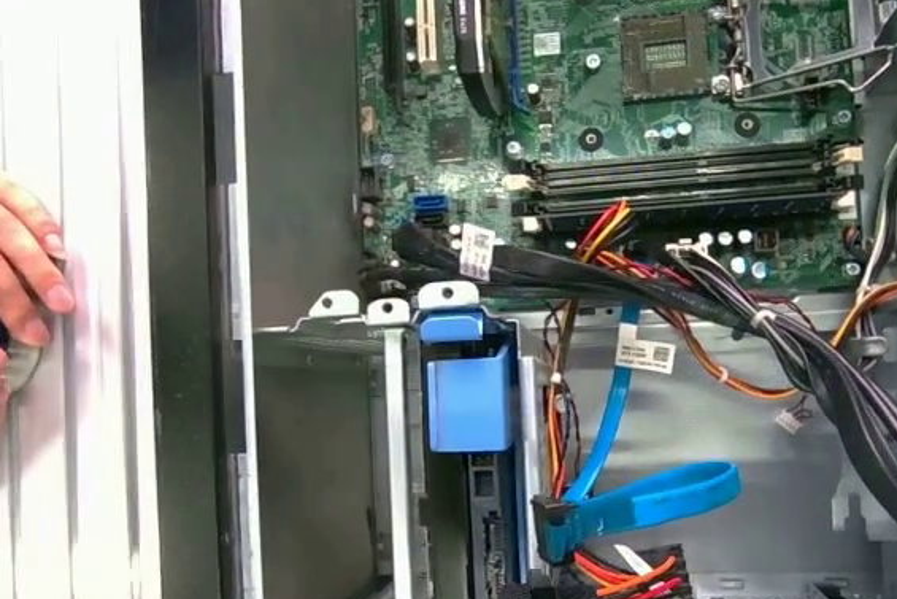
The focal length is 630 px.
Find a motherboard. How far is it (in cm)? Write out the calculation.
Position in the image: (524, 107)
Edges: (361, 137), (859, 137)
Apparent size = 859 - 361 = 498 px
Actual size ≈ 24.6 cm
Distance = focal length × actual size / apparent size = 630 × 24.6 / 498 = 31.1 cm
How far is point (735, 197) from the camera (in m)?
0.295
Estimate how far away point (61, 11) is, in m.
0.379
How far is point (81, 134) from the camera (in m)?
0.376
